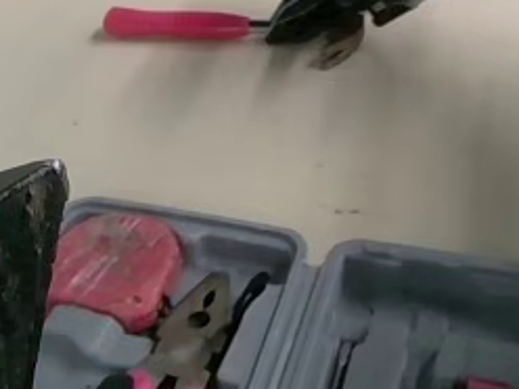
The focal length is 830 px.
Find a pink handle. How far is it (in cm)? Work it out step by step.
Location: (195, 26)
Edge pixels: (103, 22), (250, 26)
Apparent size = sqrt((250 - 103)^2 + (26 - 22)^2) = 147 px
True size ≈ 10.1 cm
Distance from the camera = focal length * true size / apparent size = 830 * 10.1 / 147 = 57.0 cm
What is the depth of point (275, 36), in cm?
52.6
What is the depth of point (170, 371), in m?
0.292
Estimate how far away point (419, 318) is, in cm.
31.7
